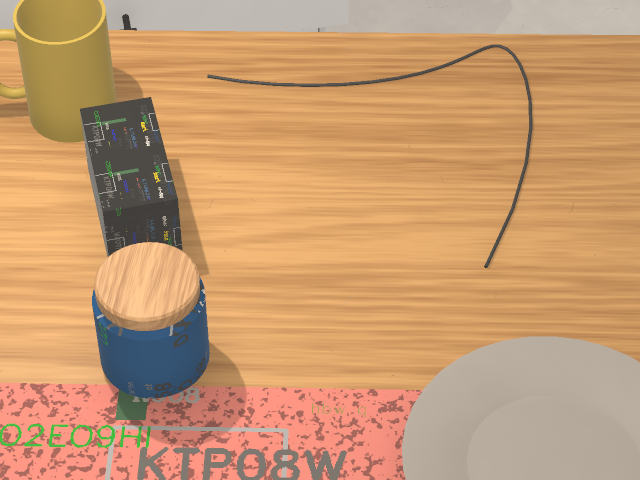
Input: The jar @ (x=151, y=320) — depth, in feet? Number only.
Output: 4.3
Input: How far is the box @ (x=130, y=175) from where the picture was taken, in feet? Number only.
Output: 4.7
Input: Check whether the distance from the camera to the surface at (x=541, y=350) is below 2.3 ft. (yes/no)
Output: No
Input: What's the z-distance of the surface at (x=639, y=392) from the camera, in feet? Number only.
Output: 4.5
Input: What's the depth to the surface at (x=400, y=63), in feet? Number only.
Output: 5.4
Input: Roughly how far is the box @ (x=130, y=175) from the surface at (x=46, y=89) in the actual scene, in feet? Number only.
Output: 0.5
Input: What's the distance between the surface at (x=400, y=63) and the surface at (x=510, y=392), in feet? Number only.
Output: 1.3
